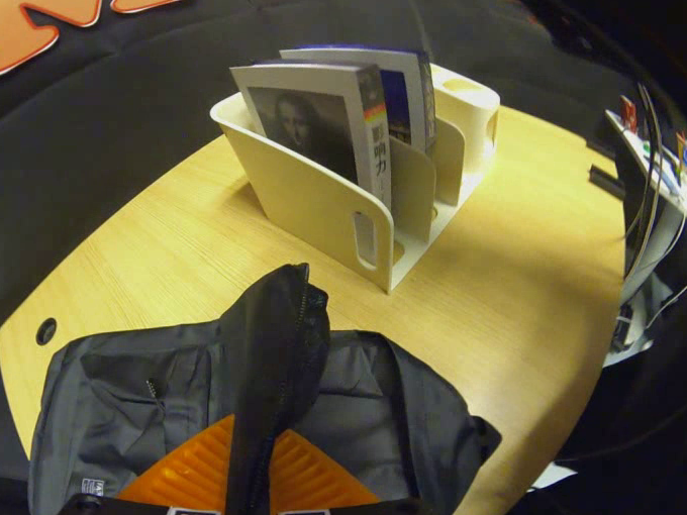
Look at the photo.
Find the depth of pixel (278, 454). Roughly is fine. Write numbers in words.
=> ninety-four millimetres
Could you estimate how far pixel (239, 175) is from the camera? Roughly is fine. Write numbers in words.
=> five hundred thirty-one millimetres
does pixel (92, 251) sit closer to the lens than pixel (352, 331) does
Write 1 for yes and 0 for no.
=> 0
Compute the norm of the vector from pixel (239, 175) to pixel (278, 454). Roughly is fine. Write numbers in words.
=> five hundred twenty-six millimetres
